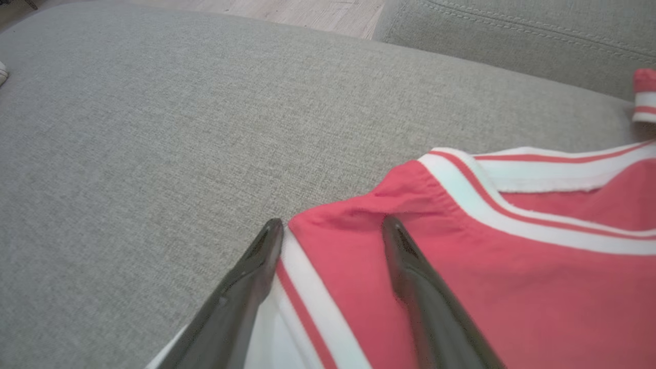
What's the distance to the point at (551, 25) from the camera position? 23.0 centimetres
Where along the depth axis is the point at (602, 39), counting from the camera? 21.7 centimetres
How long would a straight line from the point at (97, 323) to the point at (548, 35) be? 39.5 centimetres
